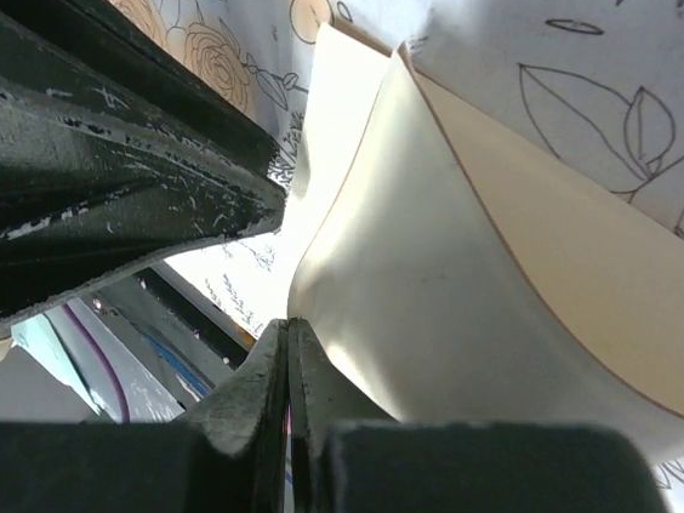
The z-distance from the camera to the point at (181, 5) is 5 inches.
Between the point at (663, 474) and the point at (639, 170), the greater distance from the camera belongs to the point at (663, 474).
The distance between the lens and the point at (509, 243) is 3 inches.
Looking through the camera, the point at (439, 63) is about 4 inches away.
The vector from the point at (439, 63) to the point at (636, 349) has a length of 2 inches.
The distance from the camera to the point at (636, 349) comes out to 3 inches.
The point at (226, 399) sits 3 inches from the camera.
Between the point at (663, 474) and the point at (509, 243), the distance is 3 inches.
